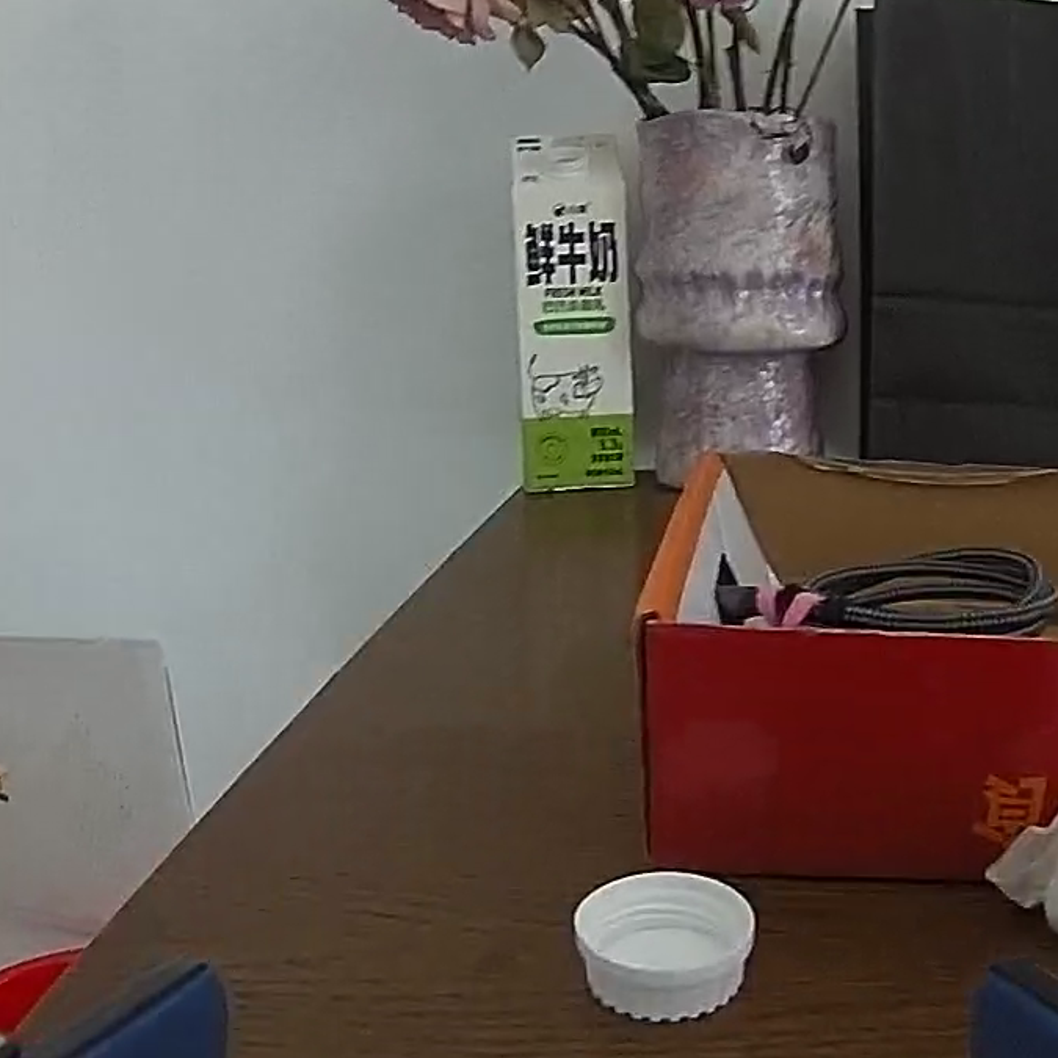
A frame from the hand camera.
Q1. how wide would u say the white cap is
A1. 0.040 meters.

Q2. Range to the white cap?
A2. 0.264 meters.

